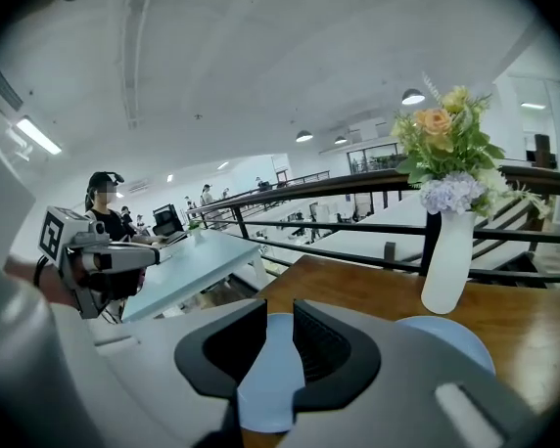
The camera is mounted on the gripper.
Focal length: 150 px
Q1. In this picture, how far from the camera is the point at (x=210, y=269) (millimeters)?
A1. 689 millimeters

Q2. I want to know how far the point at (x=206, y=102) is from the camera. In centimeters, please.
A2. 260.1 centimeters

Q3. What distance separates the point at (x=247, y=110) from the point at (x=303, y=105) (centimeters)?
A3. 168.6 centimeters

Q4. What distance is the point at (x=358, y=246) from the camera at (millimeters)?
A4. 2147 millimeters

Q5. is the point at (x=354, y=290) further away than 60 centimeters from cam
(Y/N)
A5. N

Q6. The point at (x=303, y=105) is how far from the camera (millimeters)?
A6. 3670 millimeters

